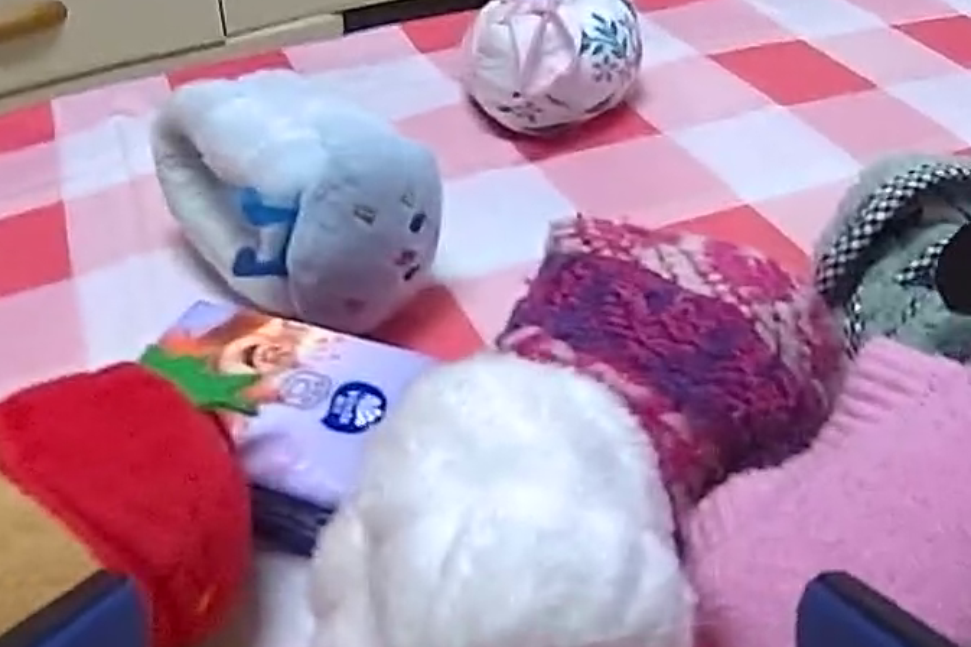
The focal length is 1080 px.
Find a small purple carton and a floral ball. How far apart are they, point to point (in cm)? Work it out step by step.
Small purple carton: at (306, 416), depth ≈ 22.4 cm
Floral ball: at (556, 49), depth ≈ 35.2 cm
Difference across the image ≈ 12.8 cm
Depth difference = 35.2 - 22.4 = 12.8 cm
Distance = √(difference across the image² + depth difference²) = √(12.8² + 12.8²) = 18.1 cm
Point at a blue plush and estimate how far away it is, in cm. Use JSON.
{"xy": [296, 200], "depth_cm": 26.1}
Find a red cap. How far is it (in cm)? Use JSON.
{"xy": [134, 483], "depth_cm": 17.3}
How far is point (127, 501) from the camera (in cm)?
17.0
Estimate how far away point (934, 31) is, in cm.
45.9
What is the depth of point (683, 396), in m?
0.206
